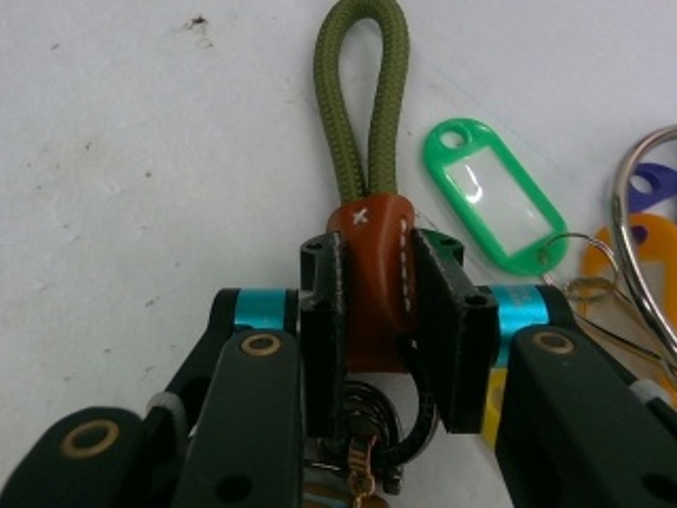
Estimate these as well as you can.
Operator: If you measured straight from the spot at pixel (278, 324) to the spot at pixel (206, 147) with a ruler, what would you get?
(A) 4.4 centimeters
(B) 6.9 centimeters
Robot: B
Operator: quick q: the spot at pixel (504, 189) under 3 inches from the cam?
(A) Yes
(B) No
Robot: B
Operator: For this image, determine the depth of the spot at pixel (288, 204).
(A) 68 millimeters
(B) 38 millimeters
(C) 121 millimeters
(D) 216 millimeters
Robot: C
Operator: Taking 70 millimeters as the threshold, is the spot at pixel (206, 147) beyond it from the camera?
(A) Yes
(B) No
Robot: A
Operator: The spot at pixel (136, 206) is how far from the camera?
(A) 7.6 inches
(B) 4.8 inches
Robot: B
